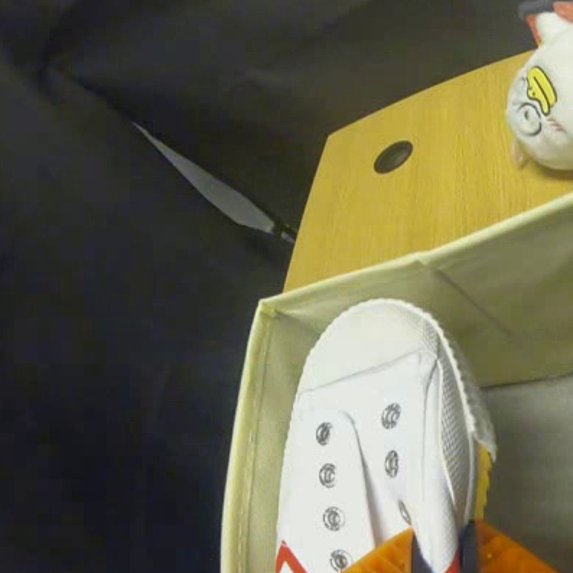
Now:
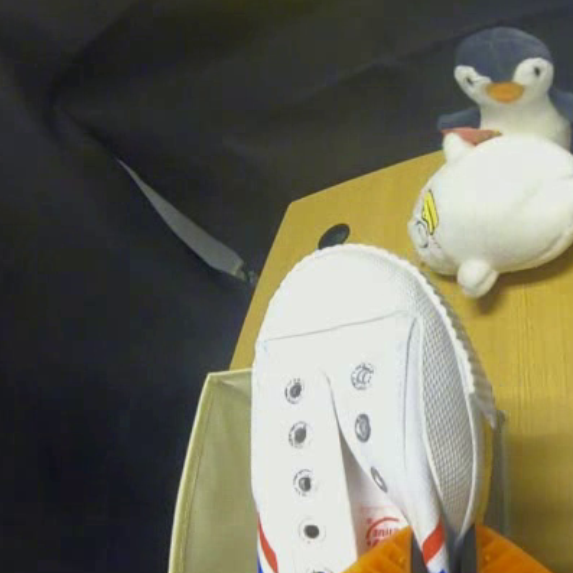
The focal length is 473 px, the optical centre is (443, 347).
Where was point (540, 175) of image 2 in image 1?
out of view
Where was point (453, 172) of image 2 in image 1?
[563, 46]
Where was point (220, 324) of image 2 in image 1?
[254, 283]
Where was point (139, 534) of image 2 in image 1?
[182, 539]
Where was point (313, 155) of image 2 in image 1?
[352, 81]
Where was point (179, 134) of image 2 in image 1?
[192, 76]
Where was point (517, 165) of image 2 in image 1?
out of view
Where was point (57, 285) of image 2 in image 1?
[60, 255]
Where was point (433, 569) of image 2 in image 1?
on the gripper
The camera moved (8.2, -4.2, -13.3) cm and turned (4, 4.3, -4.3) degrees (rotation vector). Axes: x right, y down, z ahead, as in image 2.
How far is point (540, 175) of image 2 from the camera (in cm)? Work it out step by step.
Same point in image 1: out of view, so can't triangulate
Estimated depth: about 40.8 cm
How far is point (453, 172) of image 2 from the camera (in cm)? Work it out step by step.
Same point in image 1: (563, 46)
Lens distortion: too large to triangulate
Estimated depth: about 43.6 cm
